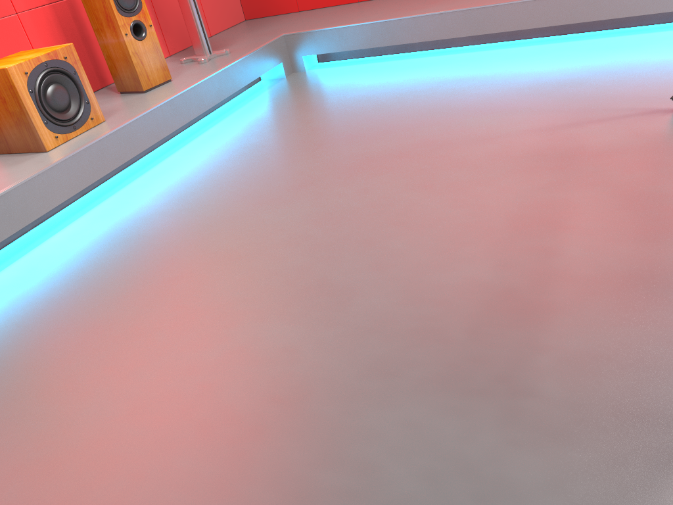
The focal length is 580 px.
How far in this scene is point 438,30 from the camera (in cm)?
336

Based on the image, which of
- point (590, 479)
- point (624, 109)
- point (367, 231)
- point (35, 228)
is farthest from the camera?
point (35, 228)

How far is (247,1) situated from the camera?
15.1ft

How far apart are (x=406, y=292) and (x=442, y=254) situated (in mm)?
194

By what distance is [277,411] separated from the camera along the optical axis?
4.05 ft

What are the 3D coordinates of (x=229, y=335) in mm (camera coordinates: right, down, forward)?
(-278, 213, 1508)

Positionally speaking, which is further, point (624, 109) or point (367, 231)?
point (624, 109)

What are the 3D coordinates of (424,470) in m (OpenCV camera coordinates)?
(0.16, 0.39, 1.04)

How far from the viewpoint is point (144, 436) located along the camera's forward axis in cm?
125

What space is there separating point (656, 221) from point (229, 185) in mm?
1558

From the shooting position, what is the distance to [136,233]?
2179mm

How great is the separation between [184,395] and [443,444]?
0.61 m

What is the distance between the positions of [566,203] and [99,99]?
8.44 feet

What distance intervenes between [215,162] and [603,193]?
1.67 meters

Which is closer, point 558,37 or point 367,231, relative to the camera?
point 367,231

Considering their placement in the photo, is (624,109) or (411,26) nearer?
(624,109)

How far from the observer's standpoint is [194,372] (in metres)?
1.41

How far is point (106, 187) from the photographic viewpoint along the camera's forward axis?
2.70m

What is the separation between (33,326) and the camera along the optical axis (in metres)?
1.75

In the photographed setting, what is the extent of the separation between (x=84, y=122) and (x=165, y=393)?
1.73 m

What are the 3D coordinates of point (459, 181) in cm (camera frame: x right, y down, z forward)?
(42, -24, 199)

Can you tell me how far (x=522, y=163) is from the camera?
2.00m

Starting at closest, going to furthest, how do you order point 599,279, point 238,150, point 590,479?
point 590,479 < point 599,279 < point 238,150
